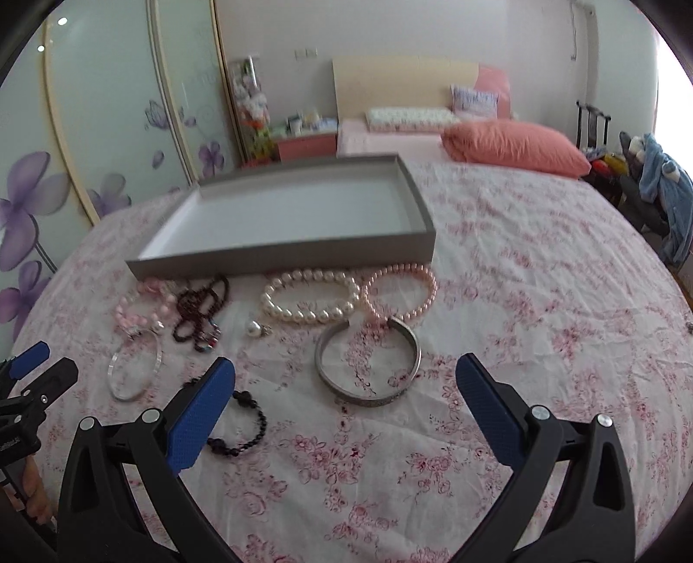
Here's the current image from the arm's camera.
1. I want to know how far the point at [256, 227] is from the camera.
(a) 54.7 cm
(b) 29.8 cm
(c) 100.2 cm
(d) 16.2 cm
(b)
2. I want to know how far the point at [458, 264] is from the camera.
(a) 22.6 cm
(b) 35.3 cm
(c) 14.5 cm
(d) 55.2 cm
(a)
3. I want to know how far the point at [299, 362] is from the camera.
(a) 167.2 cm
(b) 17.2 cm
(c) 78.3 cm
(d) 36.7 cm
(b)
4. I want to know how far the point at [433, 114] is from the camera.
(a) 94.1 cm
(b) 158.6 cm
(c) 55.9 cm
(b)
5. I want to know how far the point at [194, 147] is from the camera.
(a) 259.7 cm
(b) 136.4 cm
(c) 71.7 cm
(b)
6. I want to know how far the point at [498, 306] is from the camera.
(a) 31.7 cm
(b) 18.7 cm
(b)
